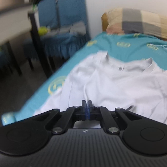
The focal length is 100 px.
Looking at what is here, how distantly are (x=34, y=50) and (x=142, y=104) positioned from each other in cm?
108.2

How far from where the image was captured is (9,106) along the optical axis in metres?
0.76

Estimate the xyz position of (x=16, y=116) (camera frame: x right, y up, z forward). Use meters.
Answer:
(-0.190, -0.097, 0.210)

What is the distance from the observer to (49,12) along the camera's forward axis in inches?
36.09

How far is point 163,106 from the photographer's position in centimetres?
13.9

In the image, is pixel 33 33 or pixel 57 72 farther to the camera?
pixel 33 33

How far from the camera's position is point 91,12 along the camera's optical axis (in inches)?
34.39

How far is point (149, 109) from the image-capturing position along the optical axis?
0.14 m

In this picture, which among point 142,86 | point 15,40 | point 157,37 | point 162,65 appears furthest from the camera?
point 15,40

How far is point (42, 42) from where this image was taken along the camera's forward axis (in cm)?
84.2

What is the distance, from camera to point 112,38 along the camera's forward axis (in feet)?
1.72

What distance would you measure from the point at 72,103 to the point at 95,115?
79mm

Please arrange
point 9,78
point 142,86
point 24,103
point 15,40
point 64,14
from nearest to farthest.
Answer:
point 142,86 < point 24,103 < point 64,14 < point 15,40 < point 9,78

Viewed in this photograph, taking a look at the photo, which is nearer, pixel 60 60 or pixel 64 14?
pixel 64 14

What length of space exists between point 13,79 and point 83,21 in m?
1.26

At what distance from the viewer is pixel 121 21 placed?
605 millimetres

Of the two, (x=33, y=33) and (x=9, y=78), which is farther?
(x=9, y=78)

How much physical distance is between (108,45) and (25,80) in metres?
1.07

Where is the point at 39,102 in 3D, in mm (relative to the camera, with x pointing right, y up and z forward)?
(-123, -54, 245)

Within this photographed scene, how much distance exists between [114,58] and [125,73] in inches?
5.30

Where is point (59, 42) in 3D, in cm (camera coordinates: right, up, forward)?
(-22.9, 37.6, 81.8)

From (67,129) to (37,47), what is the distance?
0.70m

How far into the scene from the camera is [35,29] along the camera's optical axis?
0.52 m
